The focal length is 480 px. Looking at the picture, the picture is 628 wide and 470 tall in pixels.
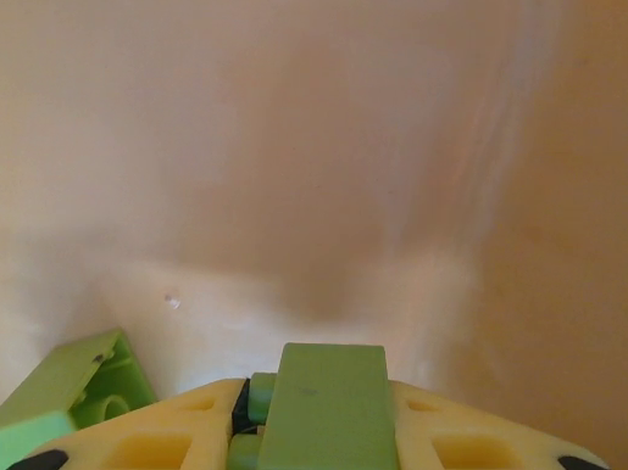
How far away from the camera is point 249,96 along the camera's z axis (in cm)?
10.0

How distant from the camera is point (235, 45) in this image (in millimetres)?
97

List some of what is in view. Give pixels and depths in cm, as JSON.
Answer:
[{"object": "lime green lego", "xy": [322, 437], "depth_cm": 6.9}, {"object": "light orange tray", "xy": [285, 115], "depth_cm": 10.2}]

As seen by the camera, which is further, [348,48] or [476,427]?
[348,48]

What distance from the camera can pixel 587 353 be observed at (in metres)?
0.123

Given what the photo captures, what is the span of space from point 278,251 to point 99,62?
0.181 feet

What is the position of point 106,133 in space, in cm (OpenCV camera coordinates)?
(-4.4, -2.2, 10.1)

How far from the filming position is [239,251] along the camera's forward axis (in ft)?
0.363

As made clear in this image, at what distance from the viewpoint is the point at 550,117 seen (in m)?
0.102

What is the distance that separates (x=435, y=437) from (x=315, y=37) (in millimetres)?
77

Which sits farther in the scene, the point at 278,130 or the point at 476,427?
the point at 278,130

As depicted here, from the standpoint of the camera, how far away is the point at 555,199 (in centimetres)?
10.8

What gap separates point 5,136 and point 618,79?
13.1 centimetres

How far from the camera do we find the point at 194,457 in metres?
0.063

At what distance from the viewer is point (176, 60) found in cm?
9.7

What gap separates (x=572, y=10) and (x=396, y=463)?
0.091 m

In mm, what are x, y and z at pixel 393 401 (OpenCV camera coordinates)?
(13, 27, 80)
